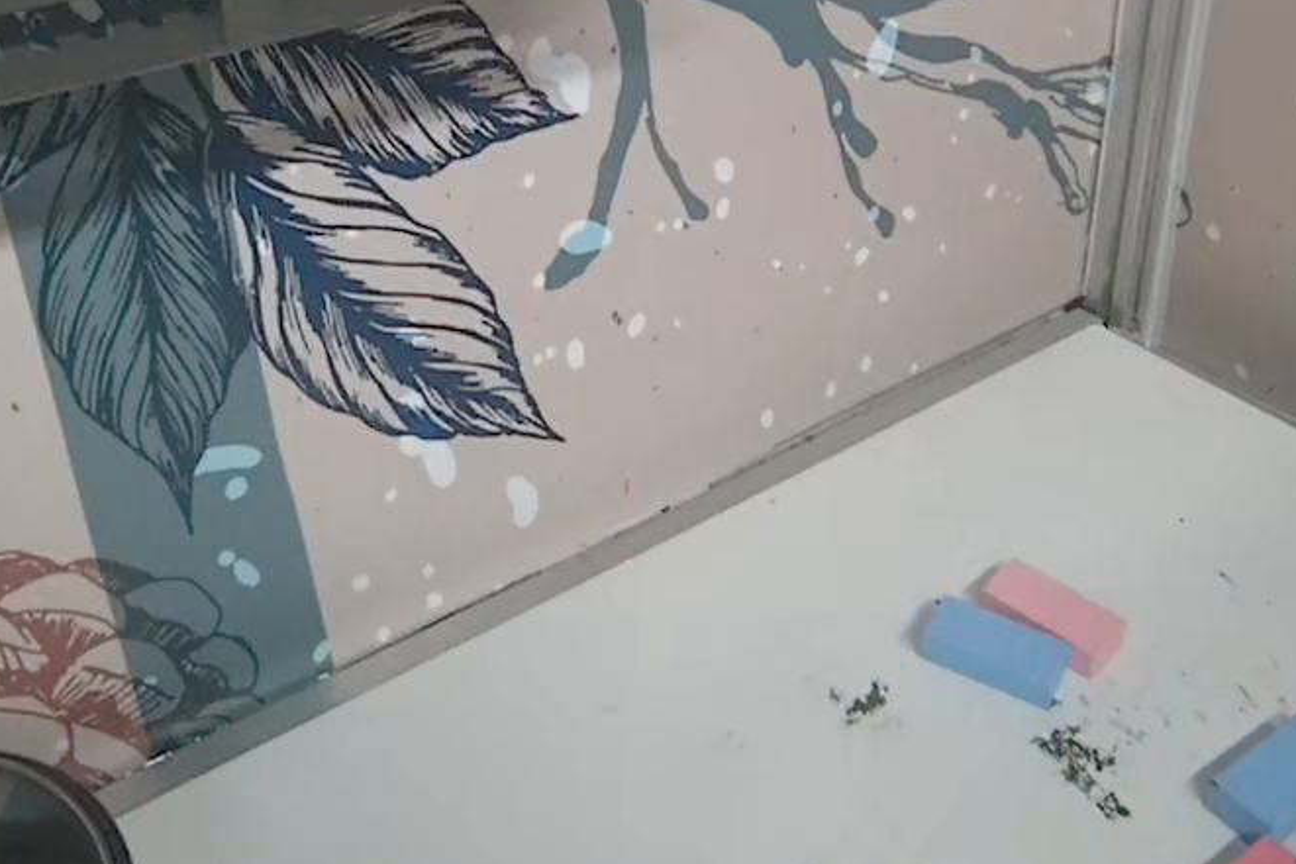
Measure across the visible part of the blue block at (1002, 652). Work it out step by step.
True size ≈ 6.5 cm
Edges: (924, 619), (1064, 679)
Size in pixels = √((1064 − 924)² + (679 − 619)²) = 152 px
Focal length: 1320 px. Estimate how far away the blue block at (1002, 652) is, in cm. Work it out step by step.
Distance from the camera = focal length × true size ÷ size in pixels = 1320 × 6.5 ÷ 152 = 56.4 cm
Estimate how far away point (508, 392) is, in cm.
66.1
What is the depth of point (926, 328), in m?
0.831
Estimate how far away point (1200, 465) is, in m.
0.727
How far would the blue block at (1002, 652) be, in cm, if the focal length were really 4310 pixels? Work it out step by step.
Distance from the camera = focal length × true size ÷ size in pixels = 4310 × 6.5 ÷ 152 = 184.3 cm
